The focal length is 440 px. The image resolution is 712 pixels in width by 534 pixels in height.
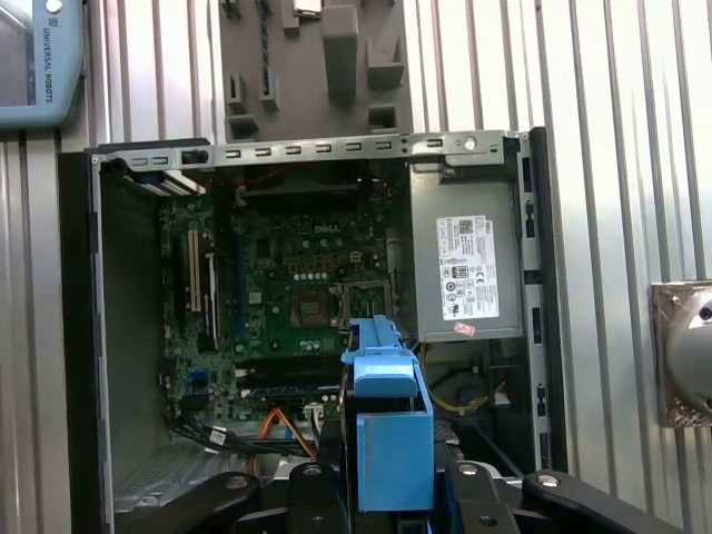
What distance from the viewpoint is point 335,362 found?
0.466m

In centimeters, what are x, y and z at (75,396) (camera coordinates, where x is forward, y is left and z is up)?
(31.3, 20.0, -8.9)

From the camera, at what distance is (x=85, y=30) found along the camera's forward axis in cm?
50.3

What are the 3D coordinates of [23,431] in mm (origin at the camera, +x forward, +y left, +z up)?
(486, 367, -177)

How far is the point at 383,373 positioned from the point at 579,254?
448 millimetres

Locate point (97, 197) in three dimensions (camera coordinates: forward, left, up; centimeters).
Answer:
(32.4, 18.9, 5.5)

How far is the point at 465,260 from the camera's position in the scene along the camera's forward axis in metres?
0.334

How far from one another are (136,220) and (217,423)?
0.224m

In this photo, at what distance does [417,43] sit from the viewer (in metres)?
0.504

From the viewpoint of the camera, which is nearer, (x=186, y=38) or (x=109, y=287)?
(x=109, y=287)

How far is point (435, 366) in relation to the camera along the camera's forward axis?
479mm

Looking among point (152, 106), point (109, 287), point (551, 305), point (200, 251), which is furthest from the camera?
point (152, 106)

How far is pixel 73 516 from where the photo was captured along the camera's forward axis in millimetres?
310

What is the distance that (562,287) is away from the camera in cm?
49.6

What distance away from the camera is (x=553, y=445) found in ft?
1.045

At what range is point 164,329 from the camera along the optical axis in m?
0.470

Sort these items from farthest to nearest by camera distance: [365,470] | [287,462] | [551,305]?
[287,462] → [551,305] → [365,470]

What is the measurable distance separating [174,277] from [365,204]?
0.219 meters

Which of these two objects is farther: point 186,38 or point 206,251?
point 186,38

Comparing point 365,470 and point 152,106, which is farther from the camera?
point 152,106

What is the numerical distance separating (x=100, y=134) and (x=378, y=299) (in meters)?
0.366

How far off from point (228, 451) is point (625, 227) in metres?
0.486

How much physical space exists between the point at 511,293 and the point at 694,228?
324mm
